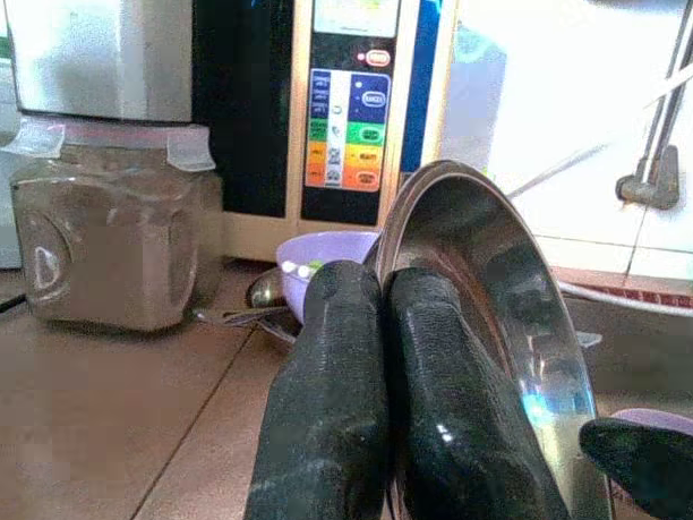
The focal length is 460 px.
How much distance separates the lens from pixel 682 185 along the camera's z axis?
546 mm

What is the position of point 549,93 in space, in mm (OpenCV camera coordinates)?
(234, -192, 526)

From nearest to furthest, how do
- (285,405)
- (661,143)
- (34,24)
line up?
(285,405) < (34,24) < (661,143)

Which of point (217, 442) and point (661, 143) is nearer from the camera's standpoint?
point (217, 442)

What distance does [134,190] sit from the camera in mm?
288

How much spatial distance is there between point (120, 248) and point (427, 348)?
10.89 inches

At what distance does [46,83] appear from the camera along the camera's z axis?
10.59 inches

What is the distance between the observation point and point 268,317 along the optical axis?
307 millimetres

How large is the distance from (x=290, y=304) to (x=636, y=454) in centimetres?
20.6

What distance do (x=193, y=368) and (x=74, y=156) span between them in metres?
0.152

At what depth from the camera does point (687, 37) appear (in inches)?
19.11

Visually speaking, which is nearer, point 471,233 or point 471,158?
point 471,233

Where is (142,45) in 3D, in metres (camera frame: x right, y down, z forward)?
(-0.123, -0.129, 0.272)

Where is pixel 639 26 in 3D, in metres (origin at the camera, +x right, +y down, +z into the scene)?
(0.320, -0.255, 0.500)

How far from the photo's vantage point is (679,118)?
528 mm

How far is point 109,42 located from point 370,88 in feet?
0.655

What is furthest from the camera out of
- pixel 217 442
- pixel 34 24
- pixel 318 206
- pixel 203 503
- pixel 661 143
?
pixel 661 143

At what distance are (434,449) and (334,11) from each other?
1.263ft

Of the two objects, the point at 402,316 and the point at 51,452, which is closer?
the point at 402,316

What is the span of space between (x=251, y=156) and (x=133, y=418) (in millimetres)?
240

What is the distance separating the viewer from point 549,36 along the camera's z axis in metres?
0.510

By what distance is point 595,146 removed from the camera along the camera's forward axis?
53.8 cm

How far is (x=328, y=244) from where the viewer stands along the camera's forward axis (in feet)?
1.234
